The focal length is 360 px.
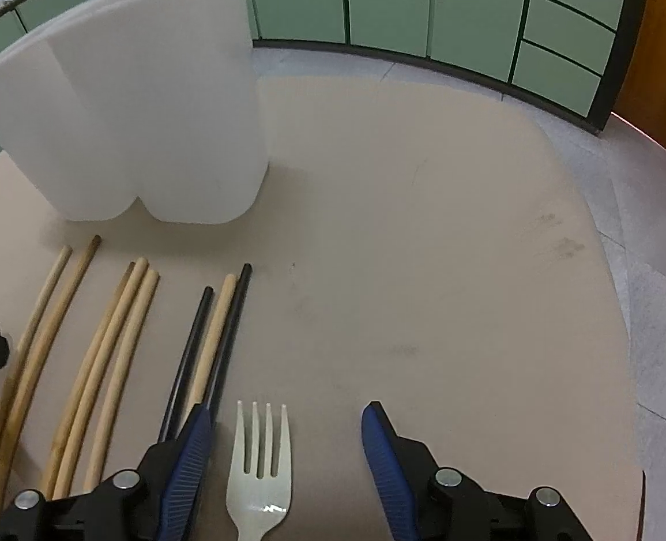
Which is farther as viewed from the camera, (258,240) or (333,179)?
(333,179)

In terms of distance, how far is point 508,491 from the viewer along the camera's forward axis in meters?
0.102

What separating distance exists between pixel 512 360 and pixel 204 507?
134 millimetres

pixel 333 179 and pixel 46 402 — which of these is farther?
pixel 333 179

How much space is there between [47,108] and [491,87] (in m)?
1.614

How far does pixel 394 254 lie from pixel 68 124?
162mm

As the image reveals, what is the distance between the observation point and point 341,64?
1.373m

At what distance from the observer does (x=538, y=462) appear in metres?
0.107

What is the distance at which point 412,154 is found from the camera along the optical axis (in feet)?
0.666

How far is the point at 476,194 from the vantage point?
0.185m

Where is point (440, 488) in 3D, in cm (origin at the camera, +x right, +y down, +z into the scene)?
(2.7, 4.9, 6.8)

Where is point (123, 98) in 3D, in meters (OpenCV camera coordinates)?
(-0.072, -0.066, 0.101)

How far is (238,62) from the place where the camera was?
0.121 metres

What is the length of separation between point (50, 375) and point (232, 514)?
11.4 cm

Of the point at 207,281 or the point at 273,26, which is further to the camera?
the point at 273,26

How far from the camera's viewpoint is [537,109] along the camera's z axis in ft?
4.019

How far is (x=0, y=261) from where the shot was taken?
0.563 feet
